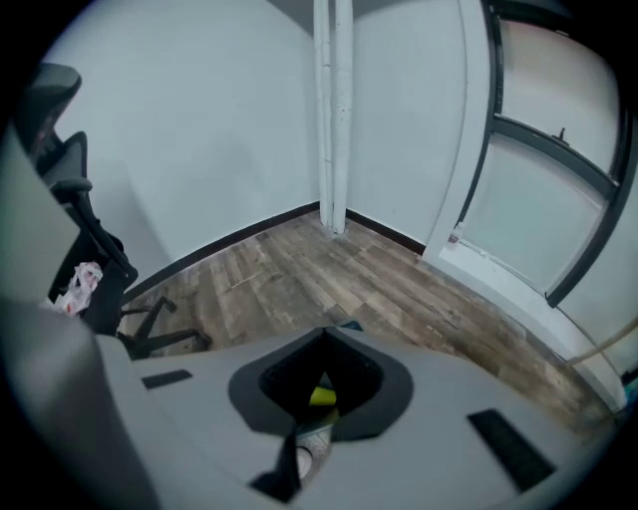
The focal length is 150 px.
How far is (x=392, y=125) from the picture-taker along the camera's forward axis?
2.095 ft

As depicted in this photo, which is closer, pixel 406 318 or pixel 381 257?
pixel 406 318

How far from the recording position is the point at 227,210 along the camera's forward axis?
3.129ft

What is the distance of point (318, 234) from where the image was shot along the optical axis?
1139 millimetres

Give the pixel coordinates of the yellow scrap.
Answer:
[323, 396]

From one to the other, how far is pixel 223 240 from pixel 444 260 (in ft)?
4.947

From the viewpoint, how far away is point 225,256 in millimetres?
991

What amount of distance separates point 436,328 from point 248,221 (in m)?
1.358

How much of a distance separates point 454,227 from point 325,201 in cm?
85.4

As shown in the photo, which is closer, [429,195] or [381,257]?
[429,195]

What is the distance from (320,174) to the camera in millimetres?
984

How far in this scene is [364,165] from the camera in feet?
3.010

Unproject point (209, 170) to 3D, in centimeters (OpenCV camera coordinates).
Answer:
(-71.2, -53.5, 74.6)

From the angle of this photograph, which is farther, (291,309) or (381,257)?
(381,257)

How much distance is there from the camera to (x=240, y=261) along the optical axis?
944 mm

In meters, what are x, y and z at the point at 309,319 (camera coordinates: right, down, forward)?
(-0.060, 0.282, 0.637)

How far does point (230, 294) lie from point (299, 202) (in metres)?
0.948

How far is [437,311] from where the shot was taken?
1.992 ft
